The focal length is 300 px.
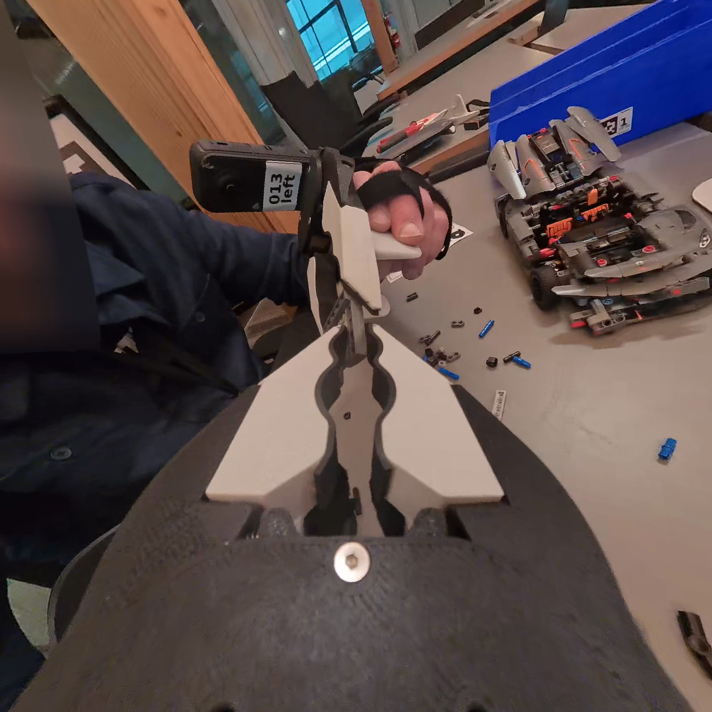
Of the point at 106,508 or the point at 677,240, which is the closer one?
the point at 677,240

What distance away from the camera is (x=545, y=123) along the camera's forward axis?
0.428m

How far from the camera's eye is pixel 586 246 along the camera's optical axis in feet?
0.877

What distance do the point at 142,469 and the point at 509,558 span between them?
363mm

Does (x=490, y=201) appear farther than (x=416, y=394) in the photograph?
Yes

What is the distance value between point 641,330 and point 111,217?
55.6cm

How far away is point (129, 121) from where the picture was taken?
63.4 cm

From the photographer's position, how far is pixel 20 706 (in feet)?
0.128

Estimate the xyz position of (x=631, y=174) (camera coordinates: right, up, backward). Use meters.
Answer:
(0.286, 0.189, -0.310)

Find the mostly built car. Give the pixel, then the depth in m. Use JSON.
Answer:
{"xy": [601, 227], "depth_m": 0.288}

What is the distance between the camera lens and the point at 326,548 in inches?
2.01

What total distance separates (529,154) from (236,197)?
1.133ft

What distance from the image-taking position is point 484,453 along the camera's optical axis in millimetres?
73

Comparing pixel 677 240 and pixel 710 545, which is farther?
pixel 677 240

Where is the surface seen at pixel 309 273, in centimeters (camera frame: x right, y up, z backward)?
(-3.7, 6.6, -24.0)

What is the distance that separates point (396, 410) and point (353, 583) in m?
0.045

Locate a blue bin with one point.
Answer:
[601,65]

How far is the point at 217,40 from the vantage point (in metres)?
3.959

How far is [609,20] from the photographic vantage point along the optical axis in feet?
2.416
